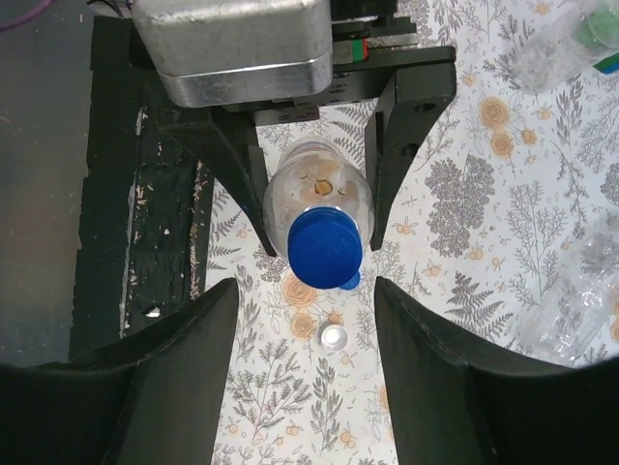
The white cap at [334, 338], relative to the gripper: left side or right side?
right
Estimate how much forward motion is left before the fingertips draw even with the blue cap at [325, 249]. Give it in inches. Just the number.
0.4
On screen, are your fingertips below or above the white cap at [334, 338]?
Above
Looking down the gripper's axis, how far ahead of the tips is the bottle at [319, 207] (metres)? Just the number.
0.028
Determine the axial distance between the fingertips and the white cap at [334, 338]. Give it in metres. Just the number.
0.111
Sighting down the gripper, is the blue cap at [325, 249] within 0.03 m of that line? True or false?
True
